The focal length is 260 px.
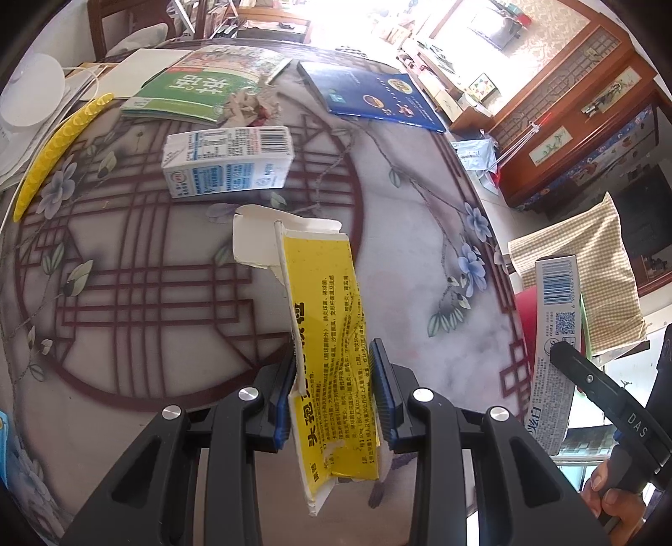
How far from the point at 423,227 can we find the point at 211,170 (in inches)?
9.21

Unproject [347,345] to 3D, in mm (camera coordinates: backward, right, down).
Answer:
(-101, 4, 25)

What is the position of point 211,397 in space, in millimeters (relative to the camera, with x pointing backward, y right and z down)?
(-161, -92, 84)

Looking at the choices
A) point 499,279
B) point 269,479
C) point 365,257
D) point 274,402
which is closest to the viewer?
point 274,402

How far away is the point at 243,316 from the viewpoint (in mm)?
190

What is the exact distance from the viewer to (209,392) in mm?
162

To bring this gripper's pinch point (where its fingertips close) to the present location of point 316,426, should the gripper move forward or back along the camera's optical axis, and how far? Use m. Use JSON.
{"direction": "back", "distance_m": 0.043}

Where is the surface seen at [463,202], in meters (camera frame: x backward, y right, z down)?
(-0.343, 0.193, -0.122)

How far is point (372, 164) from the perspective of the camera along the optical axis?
11.71 inches

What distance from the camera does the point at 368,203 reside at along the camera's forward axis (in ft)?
0.890

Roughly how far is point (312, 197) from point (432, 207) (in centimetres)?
16.1

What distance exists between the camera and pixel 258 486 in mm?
146

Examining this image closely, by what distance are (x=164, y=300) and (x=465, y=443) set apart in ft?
0.686

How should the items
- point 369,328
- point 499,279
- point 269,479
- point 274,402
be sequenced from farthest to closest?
point 499,279 → point 369,328 → point 269,479 → point 274,402

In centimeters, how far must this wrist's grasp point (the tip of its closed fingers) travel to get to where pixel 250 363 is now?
8.5

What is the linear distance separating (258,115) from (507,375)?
1.347ft

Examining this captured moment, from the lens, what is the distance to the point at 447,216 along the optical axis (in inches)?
12.38

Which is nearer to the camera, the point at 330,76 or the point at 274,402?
the point at 274,402

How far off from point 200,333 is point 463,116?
2660 millimetres

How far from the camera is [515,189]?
1810mm

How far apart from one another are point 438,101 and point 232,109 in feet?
9.147

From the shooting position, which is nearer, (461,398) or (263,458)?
(263,458)

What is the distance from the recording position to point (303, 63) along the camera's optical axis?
335 millimetres

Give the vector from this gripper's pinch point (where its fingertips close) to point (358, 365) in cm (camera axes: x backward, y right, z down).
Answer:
(3.0, 0.9, -0.2)

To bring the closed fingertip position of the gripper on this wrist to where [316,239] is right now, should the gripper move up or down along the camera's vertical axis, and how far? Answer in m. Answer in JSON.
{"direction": "up", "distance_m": 0.052}

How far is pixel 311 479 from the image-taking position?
0.073 metres

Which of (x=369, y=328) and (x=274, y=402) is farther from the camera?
(x=369, y=328)
